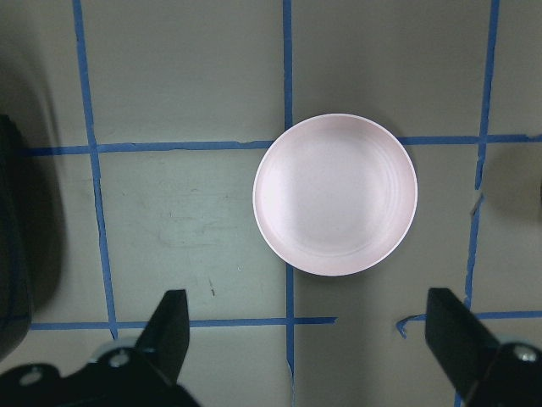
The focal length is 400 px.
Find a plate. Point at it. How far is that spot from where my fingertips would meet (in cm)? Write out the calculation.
Where the fingertips would meet: at (306, 298), depth ~ 15.9 cm
Plate: at (335, 190), depth ~ 49.0 cm
Ahead = object depth - fingertip depth = 49.0 - 15.9 = 33.1 cm
Right of the fingertips ~ 6.0 cm
Down from the fingertips ~ -5.3 cm
Straight-line distance = sqrt(ahead**2 + right**2 + down**2) = sqrt(33.1**2 + 6.0**2 + (-5.3)**2) = 34.1 cm
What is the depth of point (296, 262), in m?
0.49
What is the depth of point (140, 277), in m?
0.51
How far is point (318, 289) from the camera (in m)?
0.52
